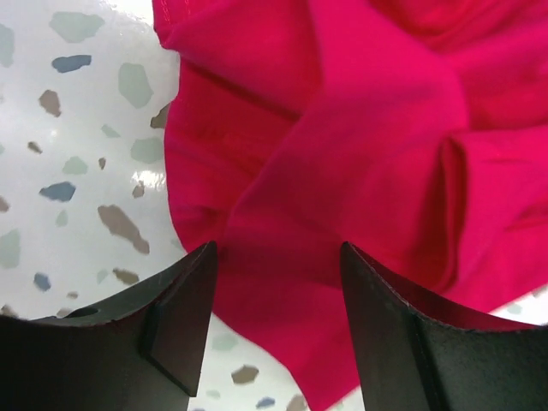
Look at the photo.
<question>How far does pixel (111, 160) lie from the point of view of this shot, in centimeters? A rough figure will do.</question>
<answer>15cm</answer>
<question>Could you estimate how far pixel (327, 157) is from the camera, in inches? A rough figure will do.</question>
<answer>5in</answer>
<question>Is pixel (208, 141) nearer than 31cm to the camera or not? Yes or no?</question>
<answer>yes</answer>
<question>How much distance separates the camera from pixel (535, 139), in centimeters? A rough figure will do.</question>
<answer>13cm</answer>
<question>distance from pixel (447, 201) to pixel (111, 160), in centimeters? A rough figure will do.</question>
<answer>15cm</answer>
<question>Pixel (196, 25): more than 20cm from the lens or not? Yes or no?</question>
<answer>no</answer>
